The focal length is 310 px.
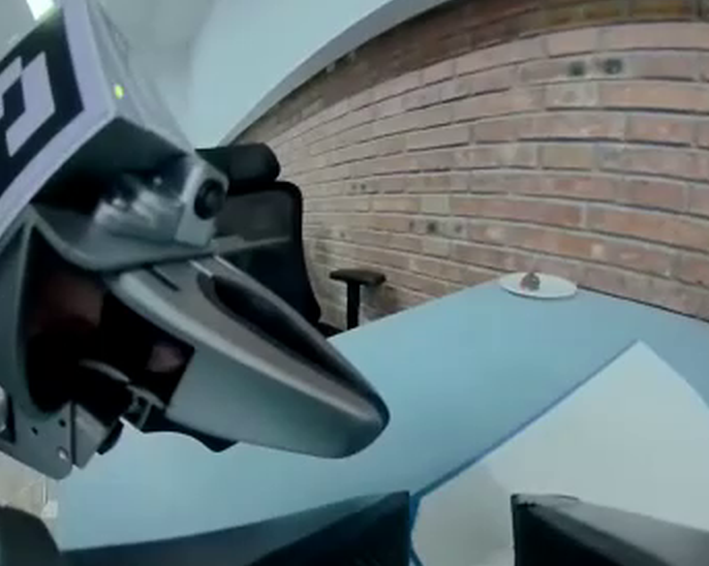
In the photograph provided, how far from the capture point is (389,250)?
1.038 meters

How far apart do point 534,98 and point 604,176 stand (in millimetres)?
225

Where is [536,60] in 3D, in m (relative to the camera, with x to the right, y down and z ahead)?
(0.325, -0.475, 0.513)

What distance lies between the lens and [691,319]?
31.9 cm

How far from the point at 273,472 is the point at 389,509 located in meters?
0.181

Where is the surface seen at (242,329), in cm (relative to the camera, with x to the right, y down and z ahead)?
(-3.8, 1.5, 10.7)

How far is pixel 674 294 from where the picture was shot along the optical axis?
351mm

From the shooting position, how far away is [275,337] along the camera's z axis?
0.144 meters

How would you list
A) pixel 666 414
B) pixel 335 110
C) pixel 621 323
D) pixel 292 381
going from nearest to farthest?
1. pixel 292 381
2. pixel 666 414
3. pixel 621 323
4. pixel 335 110

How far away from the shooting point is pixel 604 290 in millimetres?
468

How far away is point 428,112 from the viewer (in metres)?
0.790

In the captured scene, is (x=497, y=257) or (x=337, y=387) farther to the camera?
(x=497, y=257)

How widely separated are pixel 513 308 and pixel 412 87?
2.315ft

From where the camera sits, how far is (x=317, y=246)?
1.508m

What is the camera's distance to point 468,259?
76.1cm

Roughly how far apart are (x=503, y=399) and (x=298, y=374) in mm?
224

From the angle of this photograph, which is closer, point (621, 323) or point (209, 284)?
point (209, 284)

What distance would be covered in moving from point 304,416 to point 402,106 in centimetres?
96.0

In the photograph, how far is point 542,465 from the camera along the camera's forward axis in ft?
0.549

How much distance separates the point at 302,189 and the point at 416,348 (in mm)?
1301

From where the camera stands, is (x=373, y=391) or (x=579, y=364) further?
(x=579, y=364)

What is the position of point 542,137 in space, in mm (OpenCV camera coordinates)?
(352, -313, 537)

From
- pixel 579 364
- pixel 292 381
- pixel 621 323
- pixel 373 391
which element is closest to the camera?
pixel 292 381
